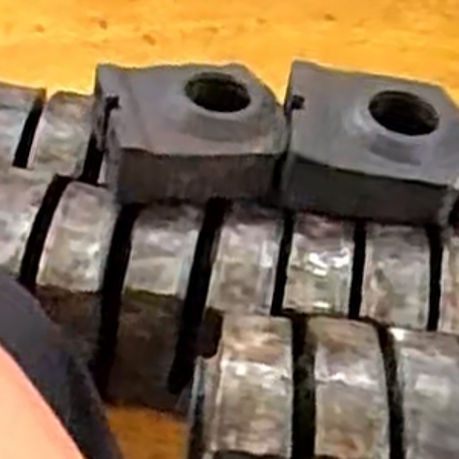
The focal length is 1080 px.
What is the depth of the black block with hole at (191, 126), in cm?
114.1
